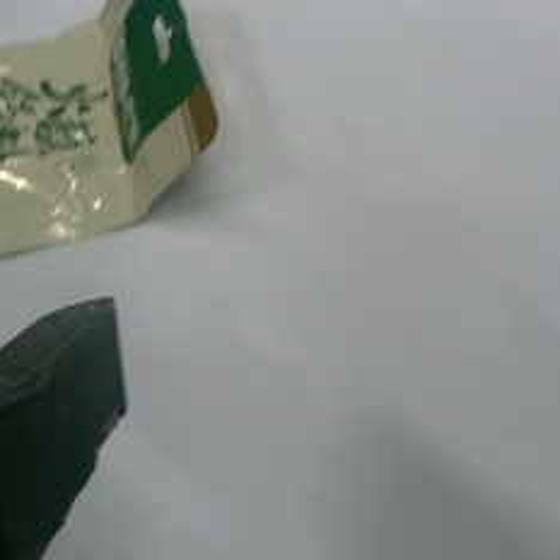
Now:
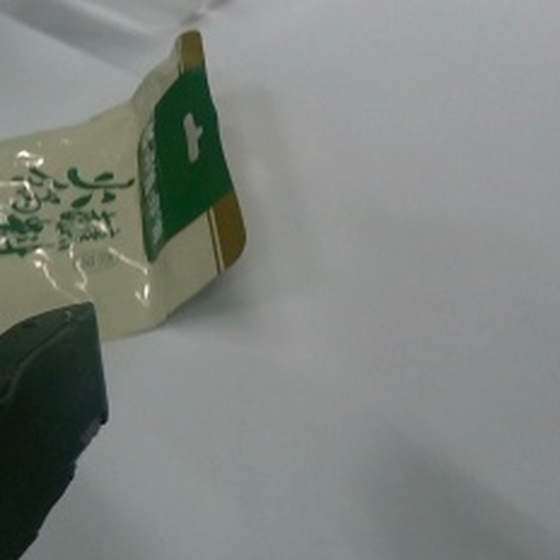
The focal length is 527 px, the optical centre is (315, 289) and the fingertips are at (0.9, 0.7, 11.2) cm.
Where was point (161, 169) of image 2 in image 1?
[134, 73]
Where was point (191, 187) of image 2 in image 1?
[164, 85]
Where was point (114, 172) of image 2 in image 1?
[88, 84]
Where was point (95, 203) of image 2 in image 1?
[71, 113]
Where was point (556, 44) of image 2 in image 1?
out of view
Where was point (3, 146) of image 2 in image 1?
out of view
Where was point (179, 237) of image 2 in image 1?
[155, 132]
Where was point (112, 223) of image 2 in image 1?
[89, 132]
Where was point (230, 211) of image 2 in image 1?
[202, 101]
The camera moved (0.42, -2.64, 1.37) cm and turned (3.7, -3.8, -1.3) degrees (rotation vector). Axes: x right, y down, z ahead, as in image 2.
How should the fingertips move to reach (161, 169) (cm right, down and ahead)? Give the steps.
Match in image 1: (134, 73)
Lens distortion: small
Corrected for the turn = (134, 73) rotated by (-3.7, 3.8, 1.3) degrees = (180, 112)
Disparity in y = 112 − 169 = -57 px
Pixels from centre = 112 − 289 = -177 px
Depth = (focal length × move down − pixels from centre × move ahead) ÷ disparity = (527 × (-2.64) − (-177) × 1.37) ÷ (-57) = (-1391.28 − (-242.49)) ÷ (-57) = -1148.79 ÷ (-57) = 20.2 cm
Right of the camera = (x − centre x) × depth ÷ focal length = (161 − 315) × 20.2 ÷ 527 = -5.9 cm
Down from the camera = (y − centre y) × depth ÷ focal length = (169 − 289) × 20.2 ÷ 527 = -4.6 cm
From the fingertips = (right, down, depth) − fingertips = (-5.9, -4.6, 20.2) − (0.9, 0.7, 11.2) = (-6.8, -5.3, 9.0) cm
Is that point where the fingertips would close? no
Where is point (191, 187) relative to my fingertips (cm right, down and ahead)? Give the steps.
Match in image 1: (164, 85)
Lens distortion: small
Corrected for the turn = (164, 85) rotated by (-3.7, 3.8, 1.3) degrees = (208, 123)
Disparity in y = 123 − 187 = -64 px
Pixels from centre = 123 − 289 = -166 px
Depth = (focal length × move down − pixels from centre × move ahead) ÷ disparity = (527 × (-2.64) − (-166) × 1.37) ÷ (-64) = (-1391.28 − (-227.42)) ÷ (-64) = -1163.86 ÷ (-64) = 18.2 cm
Right of the camera = (x − centre x) × depth ÷ focal length = (191 − 315) × 18.2 ÷ 527 = -4.3 cm
Down from the camera = (y − centre y) × depth ÷ focal length = (187 − 289) × 18.2 ÷ 527 = -3.5 cm
From the fingertips = (right, down, depth) − fingertips = (-4.3, -3.5, 18.2) − (0.9, 0.7, 11.2) = (-5.2, -4.2, 7.0) cm
Is that point where the fingertips would close? no
